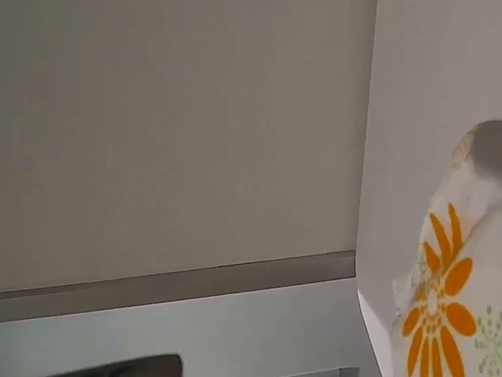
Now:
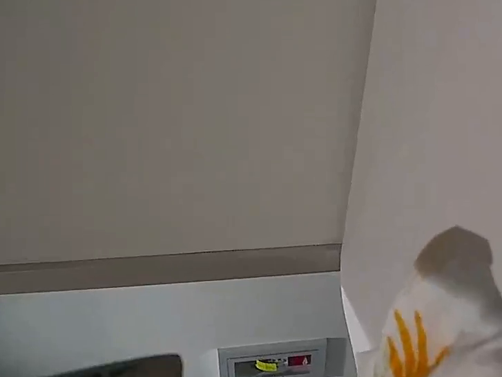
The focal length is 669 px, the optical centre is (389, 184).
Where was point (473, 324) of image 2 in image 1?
[497, 195]
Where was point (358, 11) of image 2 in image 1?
[359, 28]
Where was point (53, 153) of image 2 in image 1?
[83, 176]
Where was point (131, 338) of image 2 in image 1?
out of view
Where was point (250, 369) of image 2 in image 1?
out of view
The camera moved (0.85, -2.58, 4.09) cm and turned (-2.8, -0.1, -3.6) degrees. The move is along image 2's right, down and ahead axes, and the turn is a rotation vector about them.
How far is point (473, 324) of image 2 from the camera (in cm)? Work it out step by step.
Same point in image 1: (497, 195)
Lens distortion: small
With the camera's turn undone = (497, 195) rotated by (2.8, 0.1, 3.6) degrees = (498, 169)
Shift in y = 169 − 324 = -155 px
Pixels from centre = 169 − 184 = -15 px
Depth = (focal length × move down − pixels from centre × move ahead) / shift = (669 × (-2.58) − (-15) × 4.09) / (-155) = (-1726.02 − (-61.35)) / (-155) = -1664.67 / (-155) = 10.7 cm
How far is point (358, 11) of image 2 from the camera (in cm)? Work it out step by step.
Same point in image 1: (359, 28)
Lens distortion: small
With the camera's turn undone = (359, 28) rotated by (2.8, 0.1, 3.6) degrees = (371, -8)
Shift in y = -8 − 11 = -19 px
Pixels from centre = -8 − 184 = -192 px
Depth = (focal length × move down − pixels from centre × move ahead) / shift = (669 × (-2.58) − (-192) × 4.09) / (-19) = (-1726.02 − (-785.28)) / (-19) = -940.74 / (-19) = 49.5 cm
